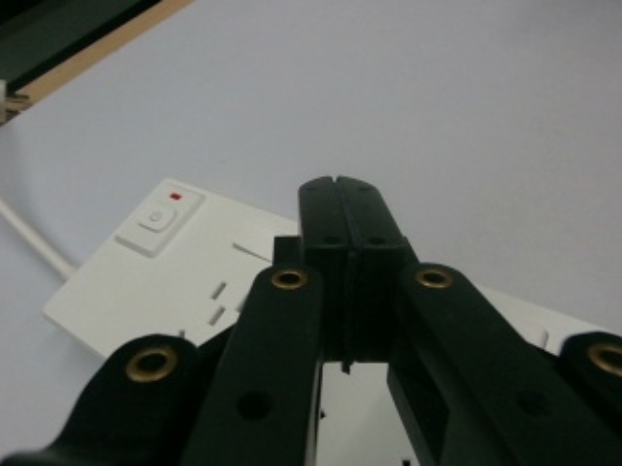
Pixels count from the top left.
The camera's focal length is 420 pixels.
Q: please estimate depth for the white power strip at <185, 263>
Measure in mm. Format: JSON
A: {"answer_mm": 179}
